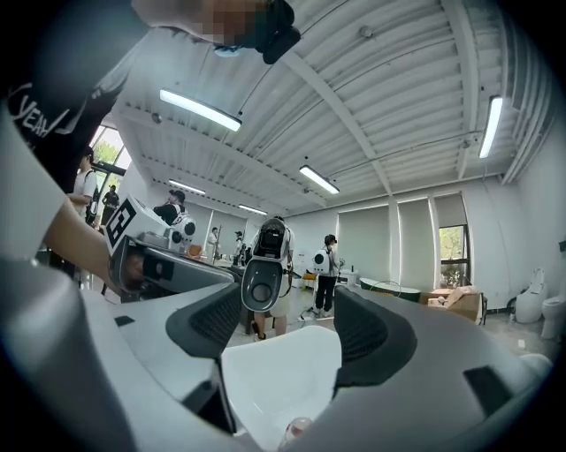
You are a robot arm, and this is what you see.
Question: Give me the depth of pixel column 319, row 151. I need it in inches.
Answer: 89.6in

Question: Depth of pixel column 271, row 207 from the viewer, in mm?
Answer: 4922mm

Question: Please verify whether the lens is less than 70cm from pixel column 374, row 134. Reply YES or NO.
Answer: NO

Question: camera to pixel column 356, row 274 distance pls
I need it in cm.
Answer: 330.8cm

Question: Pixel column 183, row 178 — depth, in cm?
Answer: 349.7cm

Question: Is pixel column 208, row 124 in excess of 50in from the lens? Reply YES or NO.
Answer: YES

